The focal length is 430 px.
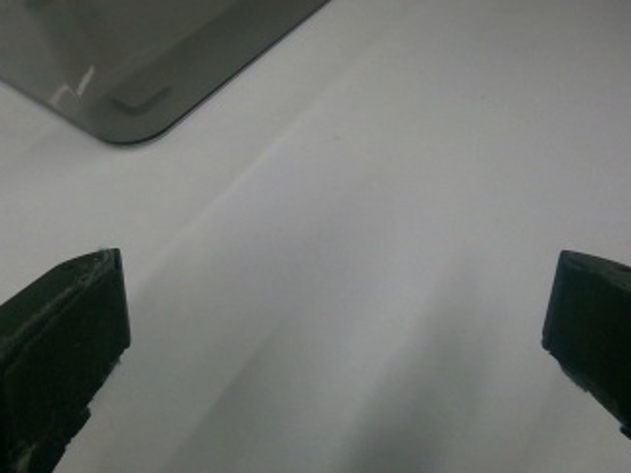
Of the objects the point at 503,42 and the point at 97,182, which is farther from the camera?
the point at 503,42

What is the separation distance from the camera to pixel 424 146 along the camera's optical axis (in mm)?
182

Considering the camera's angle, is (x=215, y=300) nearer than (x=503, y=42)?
Yes

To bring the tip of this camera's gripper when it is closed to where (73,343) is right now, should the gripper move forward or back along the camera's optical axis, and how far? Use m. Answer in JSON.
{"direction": "back", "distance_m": 0.048}

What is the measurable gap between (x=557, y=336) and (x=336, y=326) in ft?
0.229

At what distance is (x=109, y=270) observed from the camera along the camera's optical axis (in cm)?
7.6

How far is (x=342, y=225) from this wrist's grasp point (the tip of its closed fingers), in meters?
0.047

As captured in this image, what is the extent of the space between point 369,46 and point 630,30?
0.137 metres

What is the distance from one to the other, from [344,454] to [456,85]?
0.547 ft

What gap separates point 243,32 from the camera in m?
0.223

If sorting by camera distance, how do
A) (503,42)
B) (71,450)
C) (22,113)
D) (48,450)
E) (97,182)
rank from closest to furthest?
(48,450)
(71,450)
(97,182)
(22,113)
(503,42)

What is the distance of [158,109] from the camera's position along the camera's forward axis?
0.623ft

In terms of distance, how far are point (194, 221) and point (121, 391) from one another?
63mm

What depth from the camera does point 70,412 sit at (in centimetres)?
6.5

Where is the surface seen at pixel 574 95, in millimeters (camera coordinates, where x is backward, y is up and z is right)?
(-201, 65, 119)

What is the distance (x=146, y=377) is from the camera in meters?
0.128

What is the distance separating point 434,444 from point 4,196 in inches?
7.04

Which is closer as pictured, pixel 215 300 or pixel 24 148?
pixel 215 300

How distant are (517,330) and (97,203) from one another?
15.7 centimetres

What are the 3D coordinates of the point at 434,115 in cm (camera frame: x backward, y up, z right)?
(-19.2, 5.4, 5.3)

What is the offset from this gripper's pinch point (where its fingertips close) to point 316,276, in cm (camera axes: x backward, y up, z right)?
(-3.4, -0.6, -0.5)

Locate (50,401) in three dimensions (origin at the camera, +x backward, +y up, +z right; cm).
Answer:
(-6.0, -2.4, -3.9)

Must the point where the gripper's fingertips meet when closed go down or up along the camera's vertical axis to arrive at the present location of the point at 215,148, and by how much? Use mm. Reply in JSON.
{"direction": "up", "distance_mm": 45}

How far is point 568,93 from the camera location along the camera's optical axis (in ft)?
0.660

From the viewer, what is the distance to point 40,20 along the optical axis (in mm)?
135

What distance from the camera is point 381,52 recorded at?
0.216 m

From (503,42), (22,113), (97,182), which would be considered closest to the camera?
(97,182)
